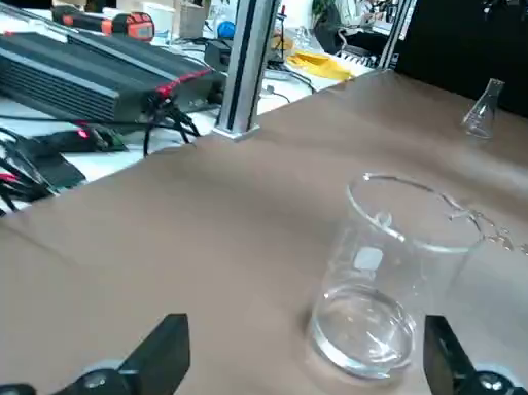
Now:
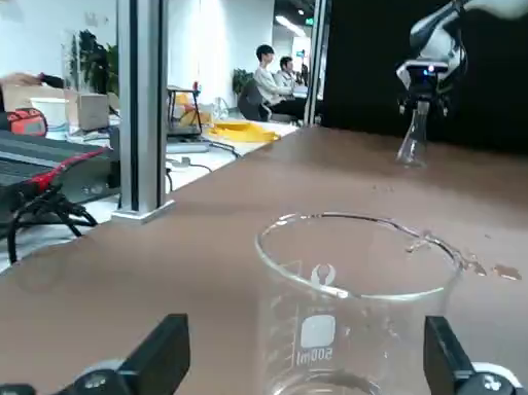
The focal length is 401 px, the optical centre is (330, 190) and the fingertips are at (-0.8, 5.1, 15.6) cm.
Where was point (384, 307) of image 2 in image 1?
[422, 252]
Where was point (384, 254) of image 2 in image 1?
[431, 216]
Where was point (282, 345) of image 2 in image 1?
[343, 261]
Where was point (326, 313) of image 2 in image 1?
[377, 248]
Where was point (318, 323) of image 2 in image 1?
[370, 253]
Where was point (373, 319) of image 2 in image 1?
[412, 259]
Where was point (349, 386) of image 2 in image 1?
[381, 301]
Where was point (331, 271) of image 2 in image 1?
[389, 218]
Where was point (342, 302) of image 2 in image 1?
[393, 242]
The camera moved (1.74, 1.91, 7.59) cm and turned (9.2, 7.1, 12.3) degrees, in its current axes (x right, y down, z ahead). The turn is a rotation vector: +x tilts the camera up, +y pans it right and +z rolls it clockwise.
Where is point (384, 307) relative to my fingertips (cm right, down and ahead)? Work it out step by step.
In image 1: (422, 252)
Lens distortion: small
Without the rotation = (422, 252) rotated by (-9.2, -7.1, -12.3) degrees = (391, 301)
Disparity in x = 391 - 384 = 7 px, too small to triangulate
Depth by eye ≈ 17.2 cm
Right of the camera = (x - centre x) · depth / focal length = (384 - 330) · 17.2 / 401 = 2.3 cm
Down from the camera = (y - centre y) · depth / focal length = (307 - 190) · 17.2 / 401 = 5.0 cm
Offset = (right, down, depth) - fingertips = (2.3, 5.0, 17.2) - (-0.8, 5.1, 15.6) = (3.1, -0.1, 1.6) cm
Would closing now pinch that exact spot? no
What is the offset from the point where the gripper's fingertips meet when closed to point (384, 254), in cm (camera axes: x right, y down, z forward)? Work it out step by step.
In image 1: (431, 216)
Lens distortion: small, but the parallax is too slight for a reliable depth
Depth by eye ≈ 23.4 cm
Right of the camera = (x - centre x) · depth / focal length = (384 - 330) · 23.4 / 401 = 3.2 cm
Down from the camera = (y - centre y) · depth / focal length = (254 - 190) · 23.4 / 401 = 3.7 cm
Offset = (right, down, depth) - fingertips = (3.2, 3.7, 23.4) - (-0.8, 5.1, 15.6) = (4.0, -1.4, 7.8) cm
Would closing now pinch that exact spot? no
